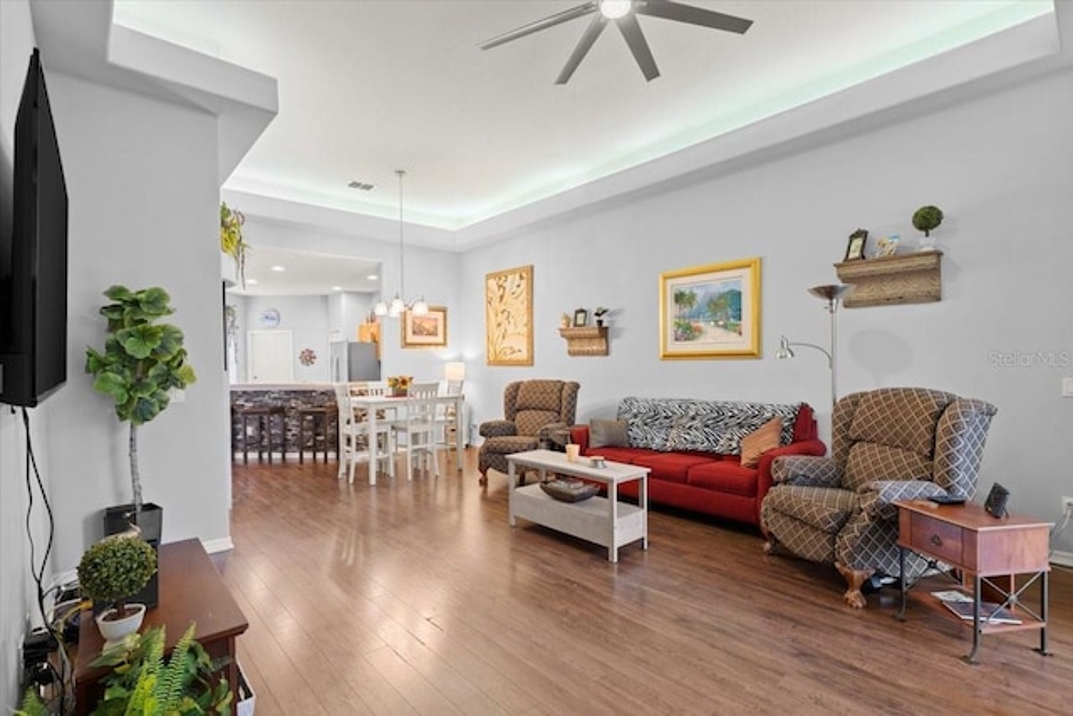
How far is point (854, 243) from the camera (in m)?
4.05
